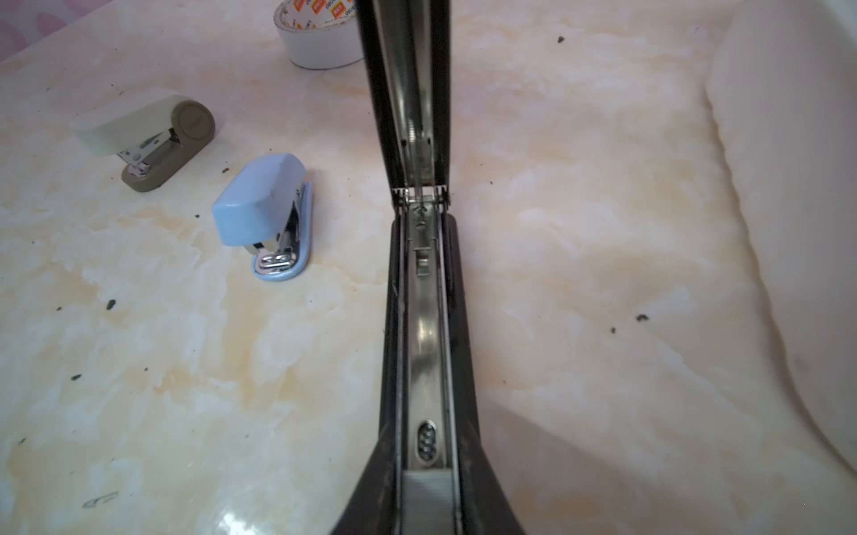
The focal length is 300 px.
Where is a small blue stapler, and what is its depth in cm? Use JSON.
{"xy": [263, 207], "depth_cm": 12.4}
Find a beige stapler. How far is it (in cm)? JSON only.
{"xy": [156, 127], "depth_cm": 18.7}
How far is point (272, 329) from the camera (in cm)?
13.6
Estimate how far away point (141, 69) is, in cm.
28.2
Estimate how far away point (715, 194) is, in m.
0.142
